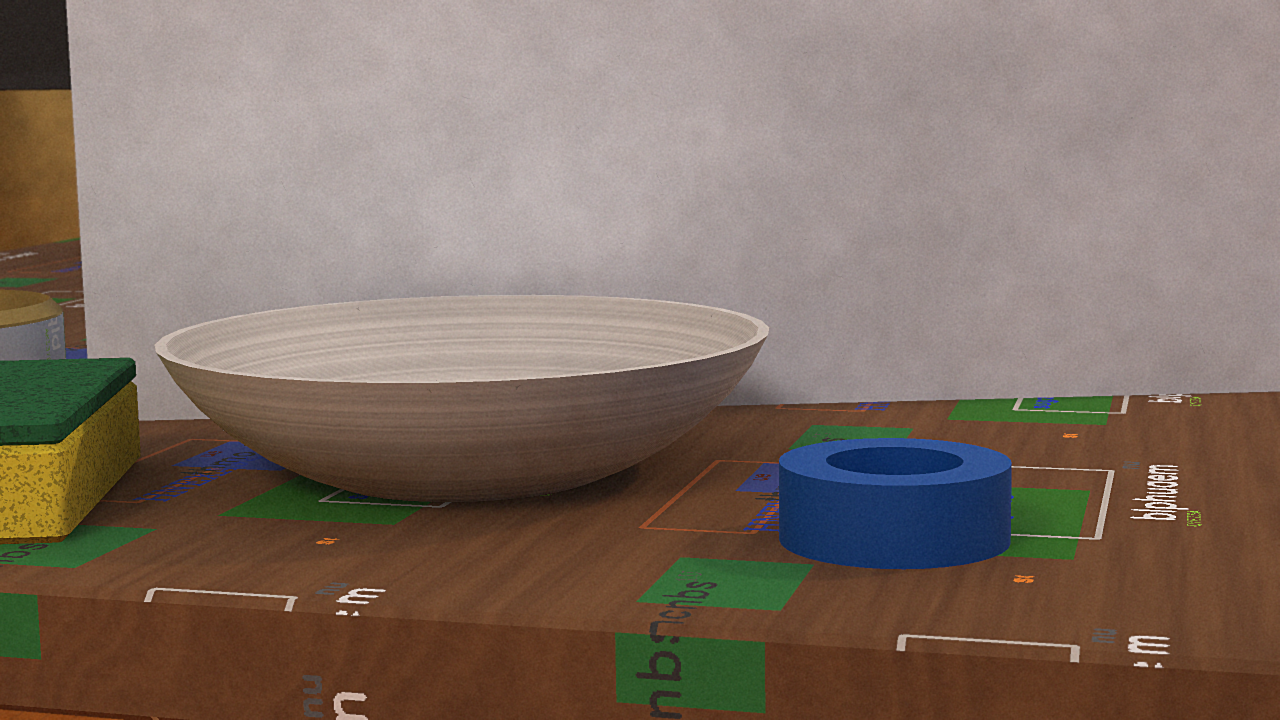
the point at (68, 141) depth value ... 122 inches
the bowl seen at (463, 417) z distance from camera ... 19 inches
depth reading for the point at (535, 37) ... 25 inches
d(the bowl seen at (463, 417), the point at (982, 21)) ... 10 inches
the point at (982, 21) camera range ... 25 inches
